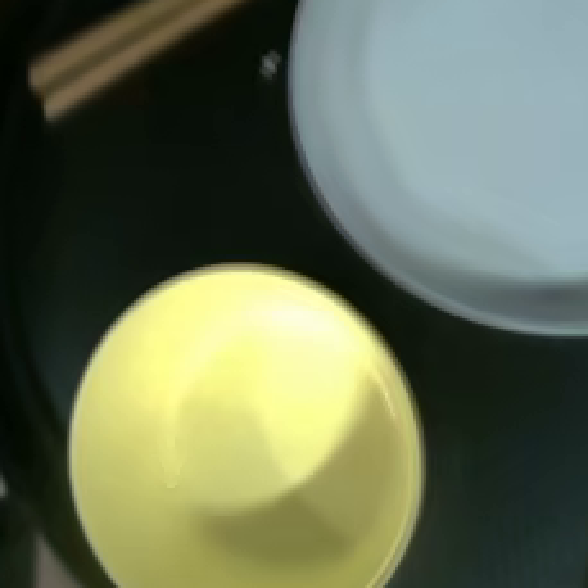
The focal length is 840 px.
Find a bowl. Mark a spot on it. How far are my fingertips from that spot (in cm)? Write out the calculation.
Where the fingertips would meet: pixel (304, 542), depth ≈ 9.5 cm
Bowl: pixel (245, 458), depth ≈ 30.6 cm
Forward = object depth - fingertip depth = 30.6 - 9.5 = 21.1 cm
Right of the fingertips ≈ -2.2 cm
Down from the fingertips ≈ 4.7 cm
Straight-line distance = sqrt(forward^2 + right^2 + down^2) = sqrt(21.1^2 + (-2.2)^2 + 4.7^2) = 21.7 cm
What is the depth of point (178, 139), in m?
0.343
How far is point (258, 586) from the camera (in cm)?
28.5
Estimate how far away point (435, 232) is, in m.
0.299
